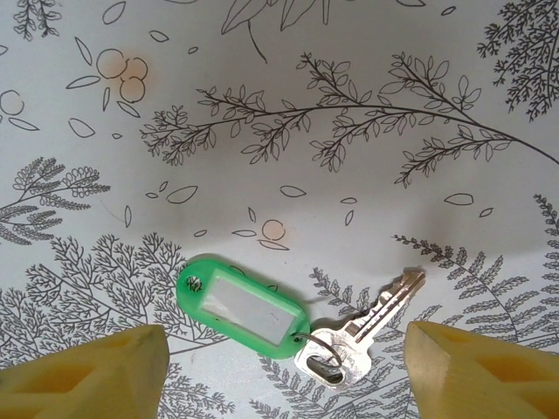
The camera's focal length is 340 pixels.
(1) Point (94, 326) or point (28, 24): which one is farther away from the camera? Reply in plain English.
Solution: Point (94, 326) is more distant.
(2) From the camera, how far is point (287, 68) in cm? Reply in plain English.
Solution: The depth is 10.1 centimetres.
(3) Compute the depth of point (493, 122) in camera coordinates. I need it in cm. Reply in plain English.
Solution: 9.9 centimetres, roughly.
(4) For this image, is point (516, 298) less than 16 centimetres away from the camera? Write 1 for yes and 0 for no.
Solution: 1
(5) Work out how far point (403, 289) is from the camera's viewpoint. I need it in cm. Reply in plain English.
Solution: It's 11.1 centimetres away.
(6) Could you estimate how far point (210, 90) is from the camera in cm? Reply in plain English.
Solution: Around 10.4 centimetres.
